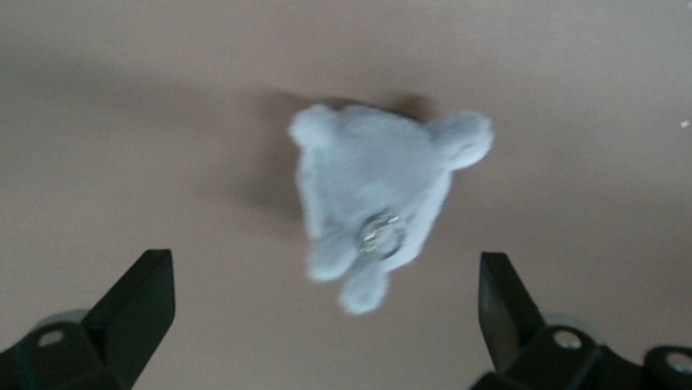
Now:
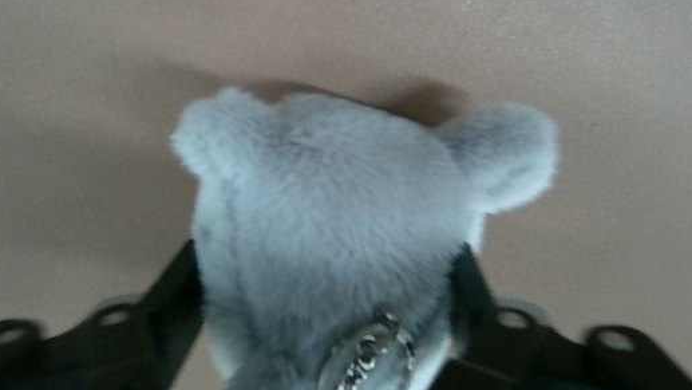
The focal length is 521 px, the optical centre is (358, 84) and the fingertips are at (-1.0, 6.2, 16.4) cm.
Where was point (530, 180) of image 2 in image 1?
[473, 151]
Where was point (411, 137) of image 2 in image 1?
[409, 129]
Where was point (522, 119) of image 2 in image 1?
[470, 119]
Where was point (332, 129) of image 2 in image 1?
[367, 124]
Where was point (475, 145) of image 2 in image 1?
[443, 133]
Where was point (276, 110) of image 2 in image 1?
[339, 115]
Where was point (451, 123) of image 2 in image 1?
[431, 122]
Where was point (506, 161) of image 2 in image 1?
[460, 140]
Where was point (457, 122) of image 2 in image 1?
[434, 122]
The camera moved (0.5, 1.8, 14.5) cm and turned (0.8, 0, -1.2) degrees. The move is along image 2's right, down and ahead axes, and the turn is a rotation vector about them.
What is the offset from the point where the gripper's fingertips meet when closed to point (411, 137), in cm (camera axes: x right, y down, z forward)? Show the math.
Same point in image 1: (409, 129)
Lens distortion: too large to triangulate
Depth ≈ 14.8 cm
Right of the camera = (x - centre x) * depth / focal length = (411 - 358) * 14.8 / 521 = 1.5 cm
Down from the camera = (y - centre y) * depth / focal length = (137 - 84) * 14.8 / 521 = 1.5 cm
From the fingertips = (right, down, depth) - fingertips = (1.5, 1.5, 14.8) - (-1.0, 6.2, 16.4) = (2.5, -4.7, -1.6) cm
Between the fingers? no
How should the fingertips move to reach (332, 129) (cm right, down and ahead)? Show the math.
Same point in image 1: (367, 124)
Lens distortion: too large to triangulate
Depth ≈ 14.5 cm
Right of the camera = (x - centre x) * depth / focal length = (332 - 358) * 14.5 / 521 = -0.7 cm
Down from the camera = (y - centre y) * depth / focal length = (129 - 84) * 14.5 / 521 = 1.3 cm
From the fingertips = (right, down, depth) - fingertips = (-0.7, 1.3, 14.5) - (-1.0, 6.2, 16.4) = (0.3, -4.9, -1.9) cm
Between the fingers? no
